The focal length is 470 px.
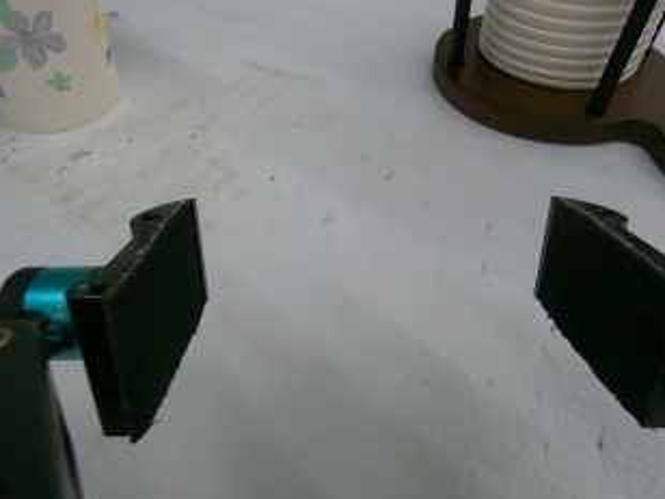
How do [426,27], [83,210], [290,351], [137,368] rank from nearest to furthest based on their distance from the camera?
[137,368] < [290,351] < [83,210] < [426,27]

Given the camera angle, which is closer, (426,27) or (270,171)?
(270,171)

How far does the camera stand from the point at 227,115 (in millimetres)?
213

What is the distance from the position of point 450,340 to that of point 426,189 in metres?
0.07

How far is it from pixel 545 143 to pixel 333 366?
0.441ft

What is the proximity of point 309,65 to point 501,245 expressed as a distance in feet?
0.47

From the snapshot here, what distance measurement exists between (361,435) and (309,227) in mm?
74

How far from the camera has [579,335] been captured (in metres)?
0.09

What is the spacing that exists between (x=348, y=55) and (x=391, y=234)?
13.1 centimetres

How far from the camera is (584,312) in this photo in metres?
0.09

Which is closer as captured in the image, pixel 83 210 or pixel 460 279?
pixel 460 279

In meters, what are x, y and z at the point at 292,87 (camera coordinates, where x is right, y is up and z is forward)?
(-0.019, 0.079, 0.228)

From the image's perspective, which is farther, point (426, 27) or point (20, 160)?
point (426, 27)

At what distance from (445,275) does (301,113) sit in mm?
107

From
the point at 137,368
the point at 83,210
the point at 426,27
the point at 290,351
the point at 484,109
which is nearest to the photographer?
the point at 137,368

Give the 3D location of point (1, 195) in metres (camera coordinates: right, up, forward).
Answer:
(-0.127, 0.021, 0.180)

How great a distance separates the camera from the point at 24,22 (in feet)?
0.57

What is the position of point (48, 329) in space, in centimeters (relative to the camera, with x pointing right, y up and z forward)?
(-4.5, -1.3, 7.5)

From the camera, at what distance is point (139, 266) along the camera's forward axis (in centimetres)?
7.8

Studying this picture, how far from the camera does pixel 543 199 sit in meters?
0.17

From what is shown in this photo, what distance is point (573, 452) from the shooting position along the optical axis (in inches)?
4.52

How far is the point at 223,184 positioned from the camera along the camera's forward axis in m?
0.18

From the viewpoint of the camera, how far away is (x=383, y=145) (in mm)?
196
